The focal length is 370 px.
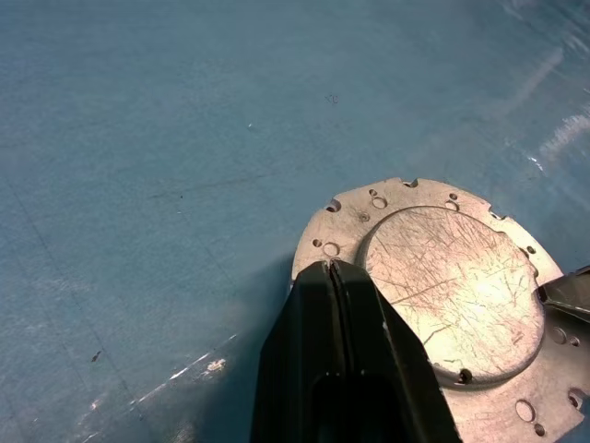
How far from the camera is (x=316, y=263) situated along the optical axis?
9.9cm

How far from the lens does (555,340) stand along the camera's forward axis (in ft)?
0.340

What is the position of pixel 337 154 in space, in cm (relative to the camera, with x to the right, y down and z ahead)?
(2.3, -3.7, 19.3)

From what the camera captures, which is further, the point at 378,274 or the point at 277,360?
the point at 378,274

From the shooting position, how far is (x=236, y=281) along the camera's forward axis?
133 mm

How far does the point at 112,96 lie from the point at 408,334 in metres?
0.163

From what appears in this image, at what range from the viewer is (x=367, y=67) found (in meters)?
0.253

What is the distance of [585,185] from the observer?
0.846ft

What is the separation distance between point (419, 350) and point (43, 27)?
0.717ft

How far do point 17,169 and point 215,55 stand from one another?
11.9 cm

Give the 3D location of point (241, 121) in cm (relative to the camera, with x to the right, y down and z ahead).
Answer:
(-2.7, -5.2, 18.3)

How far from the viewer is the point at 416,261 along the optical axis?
0.353 feet

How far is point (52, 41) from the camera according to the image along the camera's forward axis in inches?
6.78

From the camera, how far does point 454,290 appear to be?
4.12 inches

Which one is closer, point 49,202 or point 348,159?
point 49,202

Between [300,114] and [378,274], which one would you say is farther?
[300,114]

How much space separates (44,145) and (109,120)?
28 mm

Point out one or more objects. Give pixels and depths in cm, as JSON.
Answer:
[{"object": "lid", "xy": [451, 285], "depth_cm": 10.5}]
